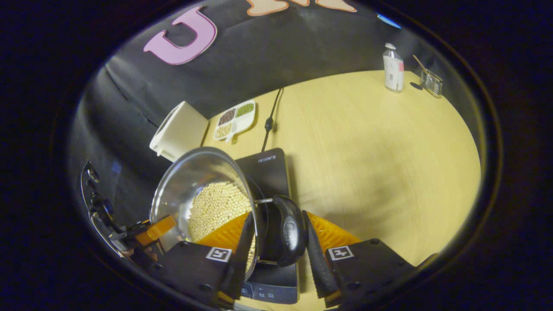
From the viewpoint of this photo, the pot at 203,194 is 241 millimeters away.
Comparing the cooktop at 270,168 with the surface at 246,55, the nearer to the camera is the cooktop at 270,168.
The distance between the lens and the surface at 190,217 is 228 millimeters.
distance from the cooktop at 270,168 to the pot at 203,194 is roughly 151 millimeters
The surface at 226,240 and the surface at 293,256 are 59 millimeters apart.
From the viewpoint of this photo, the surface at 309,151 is 282 millimeters away.
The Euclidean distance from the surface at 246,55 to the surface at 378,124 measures 437 millimeters.
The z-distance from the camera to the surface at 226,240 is 87 millimeters.
